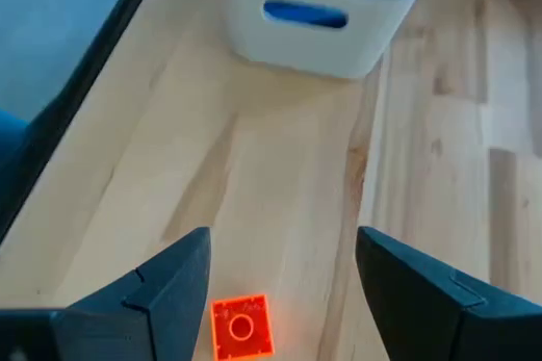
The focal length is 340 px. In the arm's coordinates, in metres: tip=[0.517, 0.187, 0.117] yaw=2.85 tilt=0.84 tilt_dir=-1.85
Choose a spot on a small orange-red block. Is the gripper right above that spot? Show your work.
Small orange-red block: pixel (240, 328)
Spot straight below the gripper: (276, 295)
Offset right in the picture ~ -0.020 m
Offset up in the picture ~ -0.020 m
Picture right, in the arm's axes = (cos(yaw), sin(yaw)) = (cos(2.85), sin(2.85)) = (-0.958, 0.287)
Picture up, in the arm's axes = (-sin(yaw), cos(yaw)) = (-0.287, -0.958)
Move = offset right * picture right + offset up * picture up = -0.020 * (-0.958, 0.287) + (-0.020) * (-0.287, -0.958) = (0.025, 0.013) m
Goal = tip + move = (0.517, 0.187) + (0.025, 0.013) = (0.542, 0.200) m
Length of the move = sqrt(0.025**2 + 0.013**2) = 0.028 m
Lined up (within 0.02 m)? 0.028 >= 0.02, so no
